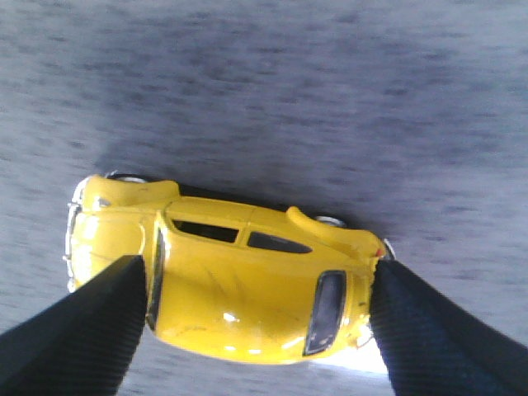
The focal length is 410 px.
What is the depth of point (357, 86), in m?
0.14
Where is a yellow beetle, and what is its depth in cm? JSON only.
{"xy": [253, 284], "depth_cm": 11.1}
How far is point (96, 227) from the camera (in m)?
0.12
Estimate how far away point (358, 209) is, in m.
0.14
